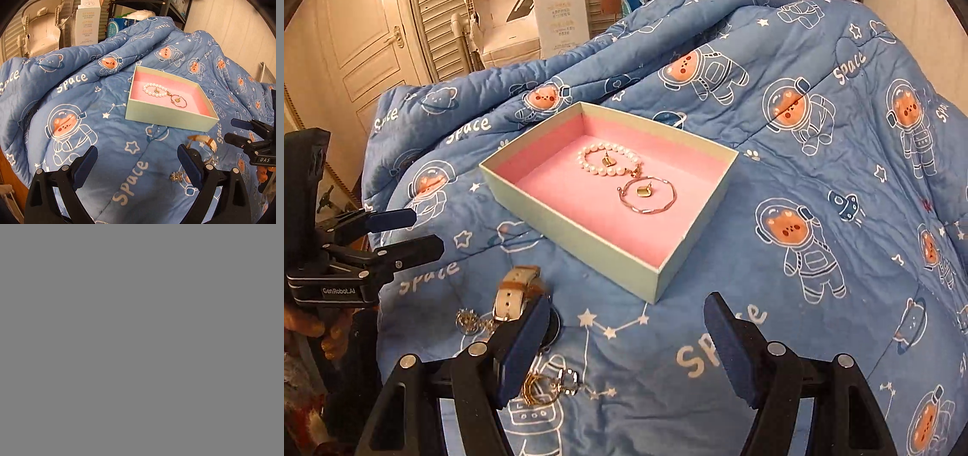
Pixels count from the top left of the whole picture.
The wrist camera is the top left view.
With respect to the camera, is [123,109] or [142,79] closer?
[123,109]

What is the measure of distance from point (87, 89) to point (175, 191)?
0.813 ft

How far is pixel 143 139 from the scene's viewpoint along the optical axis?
0.566ft

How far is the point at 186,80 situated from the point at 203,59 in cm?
20.9

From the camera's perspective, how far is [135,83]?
0.280 m

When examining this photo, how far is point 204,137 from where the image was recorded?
0.472 ft

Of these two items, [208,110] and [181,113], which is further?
[208,110]

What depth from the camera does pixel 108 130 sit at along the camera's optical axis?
0.165 m

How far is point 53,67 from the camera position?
13.7 centimetres

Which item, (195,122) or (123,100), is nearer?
(195,122)

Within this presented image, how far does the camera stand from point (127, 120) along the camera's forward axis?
0.191m

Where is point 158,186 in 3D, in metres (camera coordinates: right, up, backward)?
(0.029, -0.099, -0.123)

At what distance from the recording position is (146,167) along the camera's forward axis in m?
0.141

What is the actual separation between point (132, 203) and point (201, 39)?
22.09 inches

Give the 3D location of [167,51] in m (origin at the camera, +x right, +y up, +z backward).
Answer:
(0.103, 0.226, -0.306)

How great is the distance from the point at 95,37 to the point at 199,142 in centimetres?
57.8

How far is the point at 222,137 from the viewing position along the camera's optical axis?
213mm

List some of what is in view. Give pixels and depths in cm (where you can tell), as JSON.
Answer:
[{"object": "pearl bracelet", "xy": [155, 90]}, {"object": "box", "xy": [165, 119], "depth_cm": 18.8}, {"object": "blue quilt", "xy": [72, 107], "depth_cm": 16.2}]
